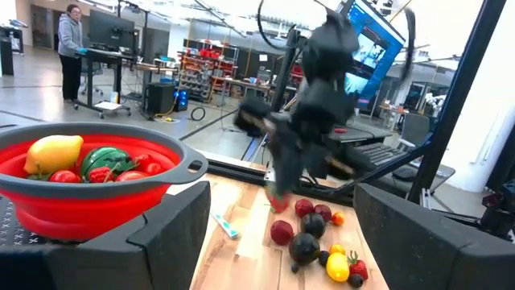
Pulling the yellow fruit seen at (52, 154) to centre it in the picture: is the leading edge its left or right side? right
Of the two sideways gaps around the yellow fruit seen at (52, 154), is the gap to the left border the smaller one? yes
